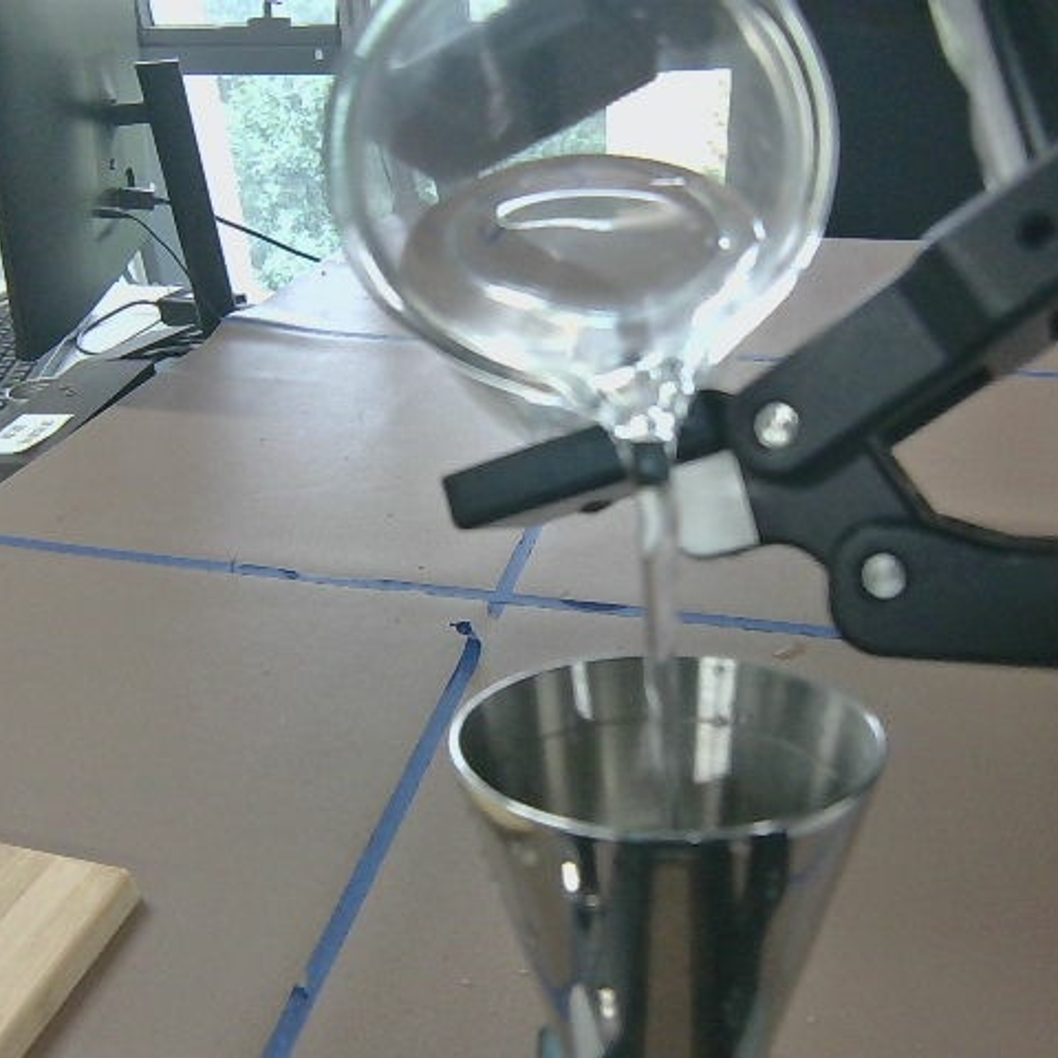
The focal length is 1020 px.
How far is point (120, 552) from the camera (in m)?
0.67
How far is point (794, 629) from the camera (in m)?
0.58
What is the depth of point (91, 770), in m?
0.49
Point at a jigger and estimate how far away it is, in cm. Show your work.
Location: (662, 891)
Endpoints: (486, 857), (845, 857)
Apparent size = 845 - 486 = 359 px
Actual size ~ 5.9 cm
Distance from the camera = focal length * actual size / apparent size = 1020 * 5.9 / 359 = 16.8 cm
